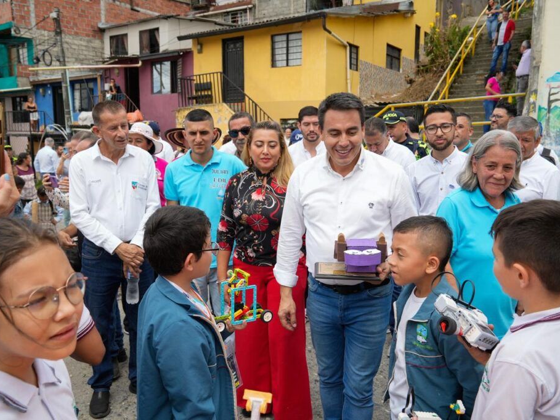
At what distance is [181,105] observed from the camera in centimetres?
1965

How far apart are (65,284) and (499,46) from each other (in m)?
14.6

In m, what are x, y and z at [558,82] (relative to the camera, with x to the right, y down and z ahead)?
(4.53, -2.08, 6.83)

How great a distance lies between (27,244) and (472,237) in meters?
2.22

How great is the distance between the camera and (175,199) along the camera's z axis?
3774 mm

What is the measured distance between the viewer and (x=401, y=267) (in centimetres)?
213

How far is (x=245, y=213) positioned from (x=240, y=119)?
247 cm

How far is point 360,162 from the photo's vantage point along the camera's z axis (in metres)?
2.54

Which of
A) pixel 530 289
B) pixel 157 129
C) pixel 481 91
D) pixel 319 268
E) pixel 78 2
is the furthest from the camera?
pixel 78 2

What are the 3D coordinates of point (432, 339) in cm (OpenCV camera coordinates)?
(71, 60, 195)

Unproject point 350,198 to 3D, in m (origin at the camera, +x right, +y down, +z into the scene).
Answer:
(0.43, -0.07, 2.52)

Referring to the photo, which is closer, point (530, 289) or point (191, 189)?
point (530, 289)

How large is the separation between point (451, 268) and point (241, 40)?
56.1 feet

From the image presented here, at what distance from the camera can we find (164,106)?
20.4m

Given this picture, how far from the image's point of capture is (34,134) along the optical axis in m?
23.3

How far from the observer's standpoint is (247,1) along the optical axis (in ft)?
66.3

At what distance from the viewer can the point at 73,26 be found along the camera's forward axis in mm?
23456

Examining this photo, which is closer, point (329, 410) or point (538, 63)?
point (329, 410)

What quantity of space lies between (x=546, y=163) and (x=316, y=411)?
2887 mm

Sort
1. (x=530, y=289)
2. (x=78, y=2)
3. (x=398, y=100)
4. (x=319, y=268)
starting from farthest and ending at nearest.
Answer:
(x=78, y=2) → (x=398, y=100) → (x=319, y=268) → (x=530, y=289)

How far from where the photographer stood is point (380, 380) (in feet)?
12.1

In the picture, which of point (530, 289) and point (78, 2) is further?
point (78, 2)

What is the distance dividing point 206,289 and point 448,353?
7.73 feet
